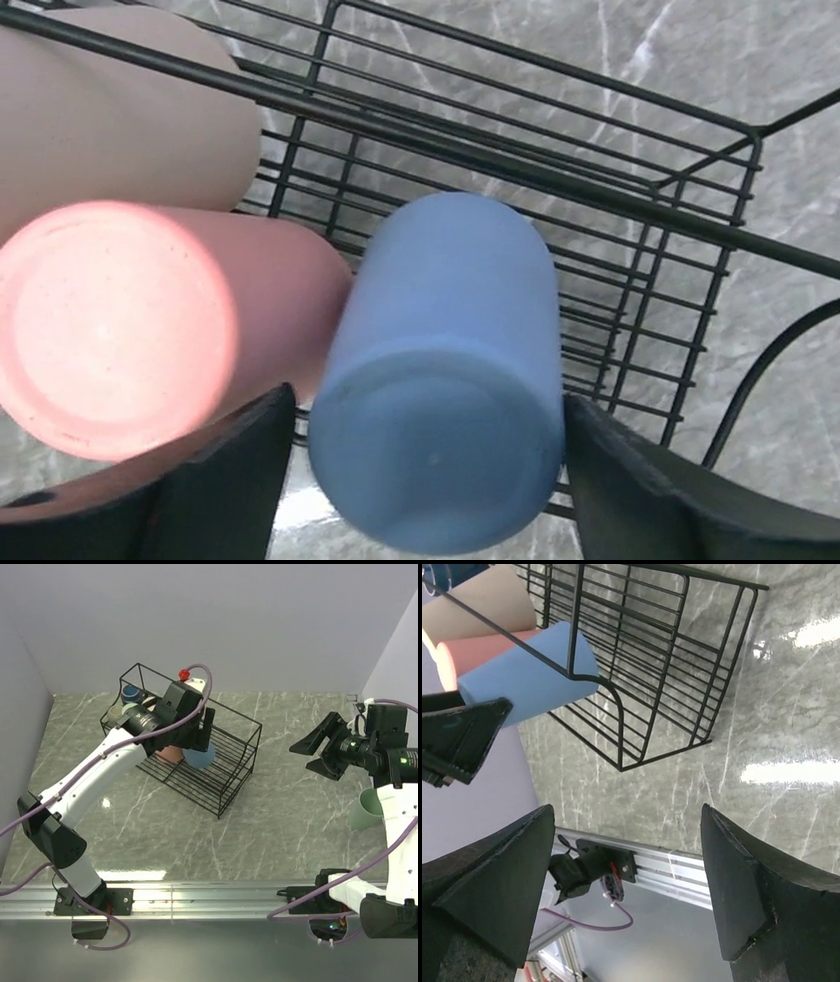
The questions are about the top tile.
The beige cup at column 128, row 108 on the left side of the tool?

Yes

Robot, is the pink cup at column 122, row 327 under 0.048 m from your finger tips?

No

Find the depth of the blue cup at column 439, row 369.

0.12 m

